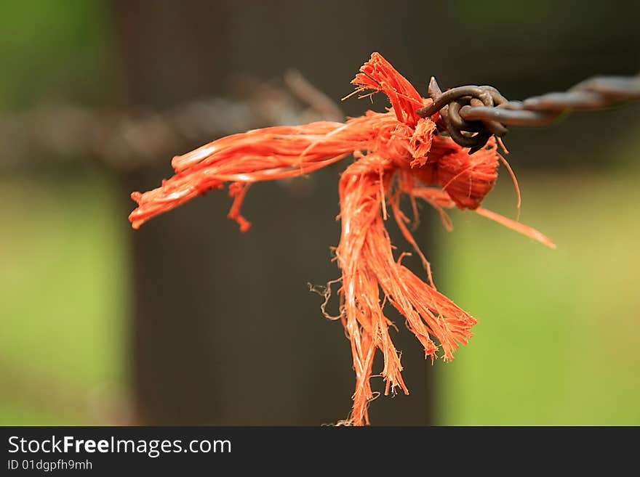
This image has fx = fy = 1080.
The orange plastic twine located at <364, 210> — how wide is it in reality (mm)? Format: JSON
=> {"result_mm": 56}
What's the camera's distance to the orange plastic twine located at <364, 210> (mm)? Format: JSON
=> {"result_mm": 193}
